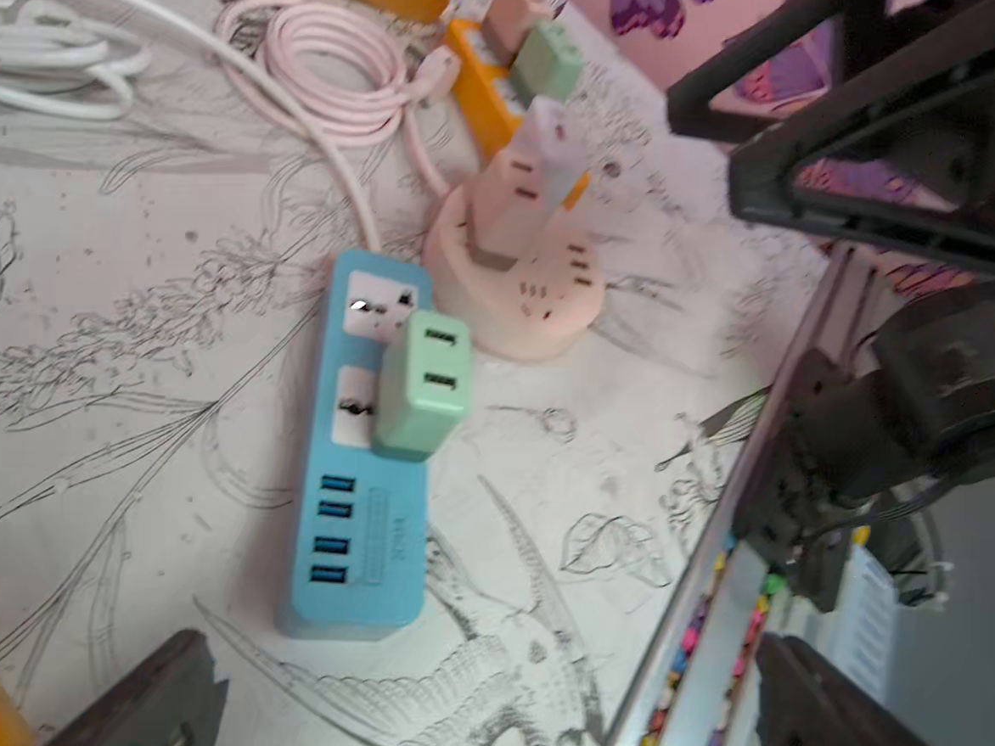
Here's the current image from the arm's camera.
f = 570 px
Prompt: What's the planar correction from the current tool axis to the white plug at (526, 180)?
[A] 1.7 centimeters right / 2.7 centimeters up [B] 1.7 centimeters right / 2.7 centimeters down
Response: A

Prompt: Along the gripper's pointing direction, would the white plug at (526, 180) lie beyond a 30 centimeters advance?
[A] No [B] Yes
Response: A

